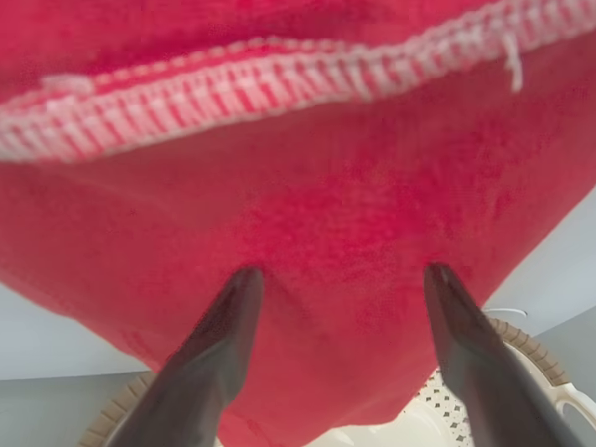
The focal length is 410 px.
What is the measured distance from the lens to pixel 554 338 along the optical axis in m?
0.415

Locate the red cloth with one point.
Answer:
(326,194)

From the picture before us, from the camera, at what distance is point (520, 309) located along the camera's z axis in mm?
274

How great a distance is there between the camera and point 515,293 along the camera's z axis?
0.244 metres

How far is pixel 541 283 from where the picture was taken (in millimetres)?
231

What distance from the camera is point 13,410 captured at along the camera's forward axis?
0.329 meters
